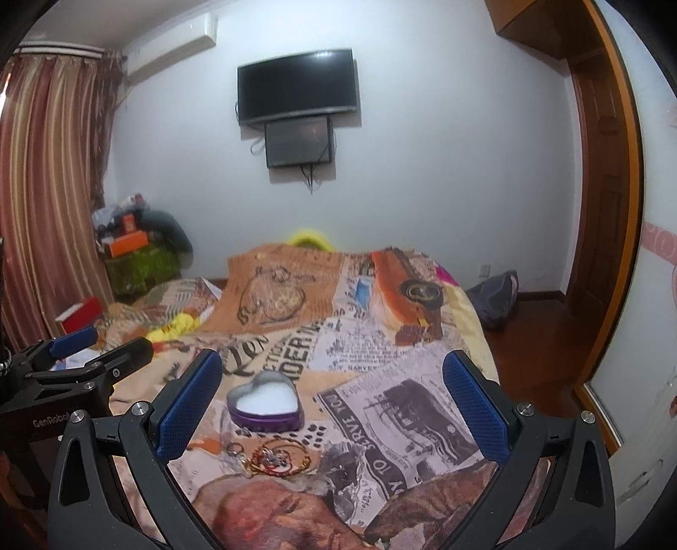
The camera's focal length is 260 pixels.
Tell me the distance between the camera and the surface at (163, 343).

48.9 centimetres

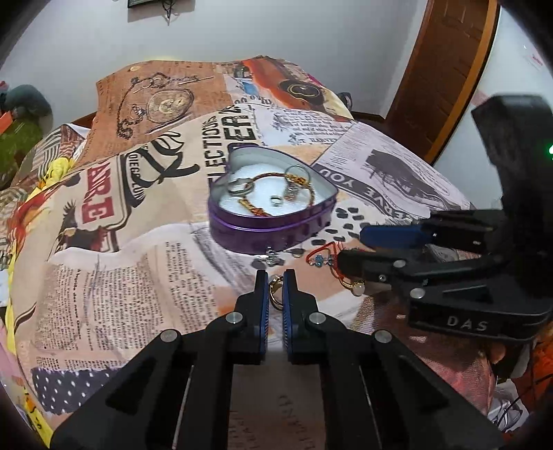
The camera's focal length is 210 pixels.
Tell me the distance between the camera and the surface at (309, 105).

58.9 centimetres

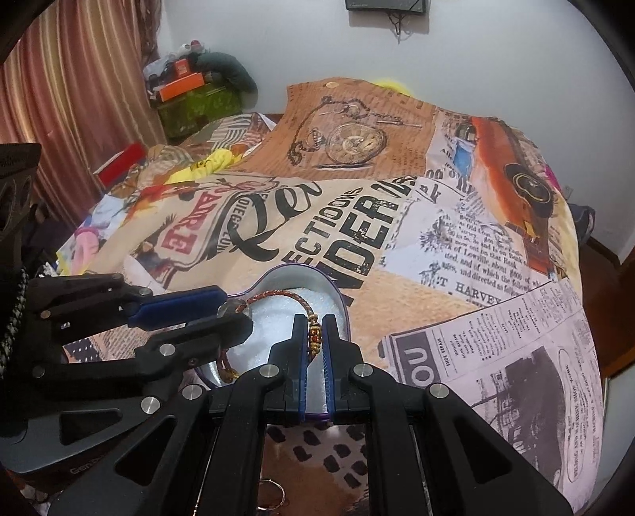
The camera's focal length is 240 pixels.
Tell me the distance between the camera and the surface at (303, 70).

113.5 centimetres

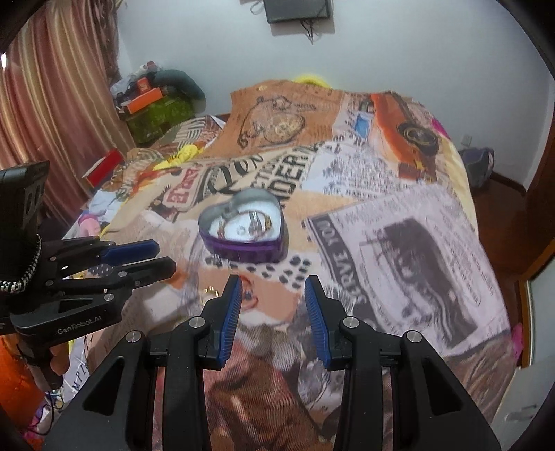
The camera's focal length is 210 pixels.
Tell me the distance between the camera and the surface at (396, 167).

31.6 centimetres

